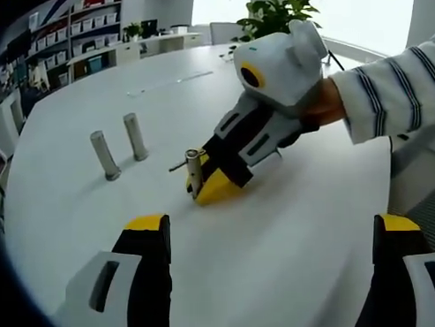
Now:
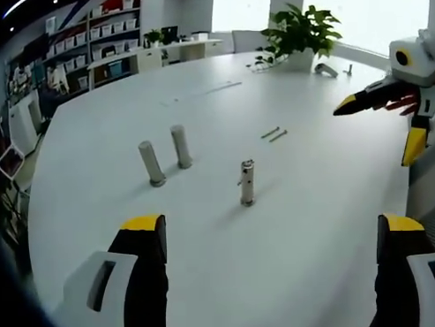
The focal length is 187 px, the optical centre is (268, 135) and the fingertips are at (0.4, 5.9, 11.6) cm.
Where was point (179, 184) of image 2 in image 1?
[132, 176]
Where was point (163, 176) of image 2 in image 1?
[118, 169]
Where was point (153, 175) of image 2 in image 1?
[107, 167]
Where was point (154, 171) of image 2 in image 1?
[108, 164]
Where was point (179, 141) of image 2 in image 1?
[133, 131]
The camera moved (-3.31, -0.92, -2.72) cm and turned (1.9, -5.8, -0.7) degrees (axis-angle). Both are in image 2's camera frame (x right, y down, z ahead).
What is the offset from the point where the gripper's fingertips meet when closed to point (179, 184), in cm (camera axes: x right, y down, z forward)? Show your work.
Match in image 1: (132, 176)
Lens distortion: too large to triangulate
Depth: about 23.6 cm
Right of the camera: about -12.5 cm
Down from the camera: about 6.8 cm
From the fingertips = (right, down, depth) - fingertips = (-12.5, 6.8, 23.6) - (0.4, 5.9, 11.6) = (-12.9, 0.9, 12.0) cm
Would the fingertips close on that exact spot? no
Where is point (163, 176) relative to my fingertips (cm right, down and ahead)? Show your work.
Match in image 1: (118, 169)
Lens distortion: too large to triangulate
Depth: about 23.4 cm
Right of the camera: about -15.0 cm
Down from the camera: about 5.8 cm
From the fingertips = (right, down, depth) - fingertips = (-15.0, 5.8, 23.4) - (0.4, 5.9, 11.6) = (-15.4, -0.1, 11.8) cm
Would the fingertips close on that exact spot? no
